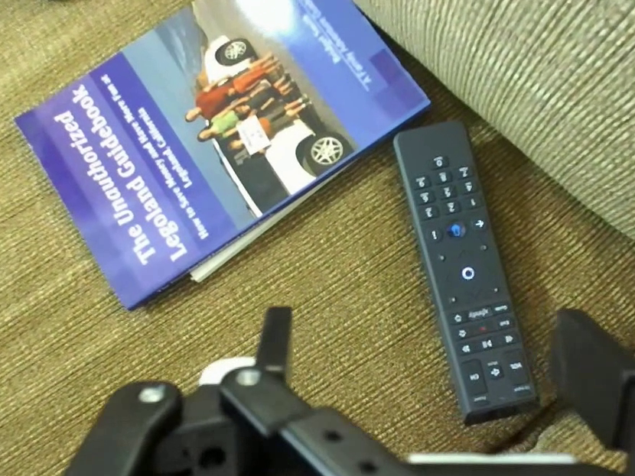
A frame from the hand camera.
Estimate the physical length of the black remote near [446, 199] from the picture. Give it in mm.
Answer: 178
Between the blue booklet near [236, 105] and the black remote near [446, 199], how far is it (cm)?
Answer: 14.7
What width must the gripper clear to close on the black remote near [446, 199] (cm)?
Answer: 4.4
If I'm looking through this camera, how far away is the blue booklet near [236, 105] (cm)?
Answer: 36.2
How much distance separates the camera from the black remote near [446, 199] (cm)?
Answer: 33.6
